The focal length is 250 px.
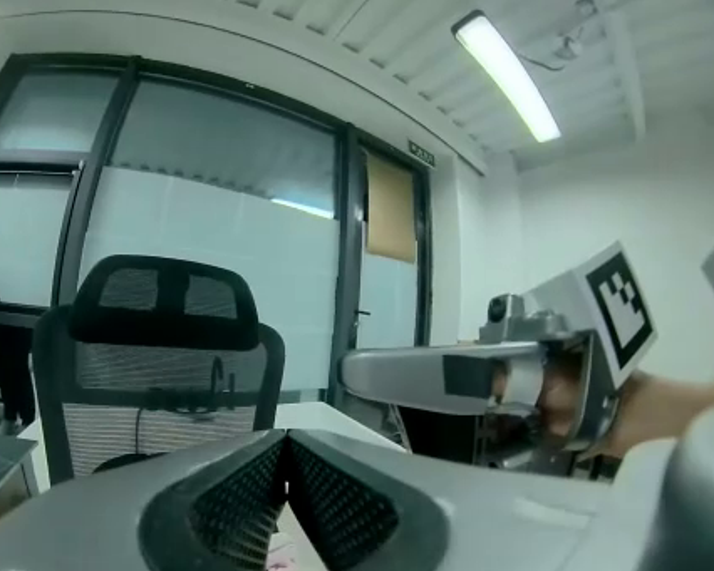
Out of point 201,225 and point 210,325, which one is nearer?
point 210,325

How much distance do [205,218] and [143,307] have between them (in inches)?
42.50

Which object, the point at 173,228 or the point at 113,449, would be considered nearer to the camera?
the point at 113,449

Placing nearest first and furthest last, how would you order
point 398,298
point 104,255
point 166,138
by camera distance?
point 104,255, point 166,138, point 398,298

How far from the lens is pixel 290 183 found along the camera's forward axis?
1.625 metres

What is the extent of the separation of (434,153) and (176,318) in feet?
8.154

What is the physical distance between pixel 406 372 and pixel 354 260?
168.7 centimetres

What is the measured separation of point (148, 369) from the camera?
348 millimetres

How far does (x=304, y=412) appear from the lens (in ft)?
4.146

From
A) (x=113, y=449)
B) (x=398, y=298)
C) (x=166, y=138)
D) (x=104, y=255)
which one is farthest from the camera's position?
(x=398, y=298)

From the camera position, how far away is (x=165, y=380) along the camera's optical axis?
1.196 feet

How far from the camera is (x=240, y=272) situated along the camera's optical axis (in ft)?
4.384

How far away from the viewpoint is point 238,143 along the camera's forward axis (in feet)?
4.656

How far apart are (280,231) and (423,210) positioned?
1435 mm

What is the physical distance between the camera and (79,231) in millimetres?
755

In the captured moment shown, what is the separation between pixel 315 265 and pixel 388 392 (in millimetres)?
1563

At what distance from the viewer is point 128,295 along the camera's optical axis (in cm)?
32.9

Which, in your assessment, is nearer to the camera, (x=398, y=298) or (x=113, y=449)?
(x=113, y=449)

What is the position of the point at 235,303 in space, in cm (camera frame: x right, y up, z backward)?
(-23.8, -3.4, -45.7)

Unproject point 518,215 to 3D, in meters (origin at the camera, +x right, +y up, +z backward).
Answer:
(1.555, 0.678, -2.337)

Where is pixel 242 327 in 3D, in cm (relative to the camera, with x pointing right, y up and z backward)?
(-22.8, -8.3, -46.5)

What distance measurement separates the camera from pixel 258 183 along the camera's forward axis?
1483 mm

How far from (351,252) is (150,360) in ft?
4.975
